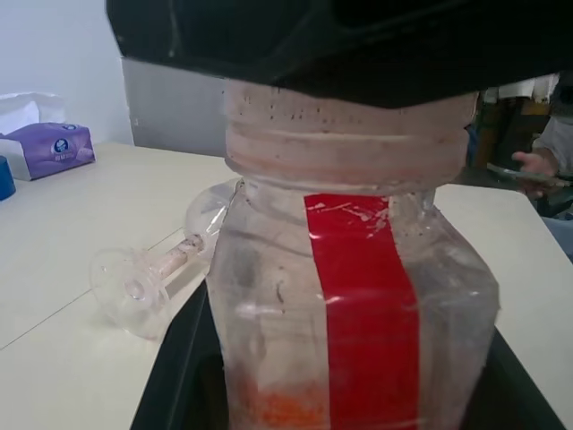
- Which one is less deep in the scene, pixel 354,99 or pixel 523,214?
- Pixel 354,99
- Which one is less deep in the scene, pixel 48,175 or pixel 108,132?
- Pixel 48,175
- Which one is less deep in the scene, pixel 337,63 or pixel 98,360?
- Pixel 337,63
- Give me the range from the camera to pixel 13,317. Give it in centimeters.
- 25.6 cm
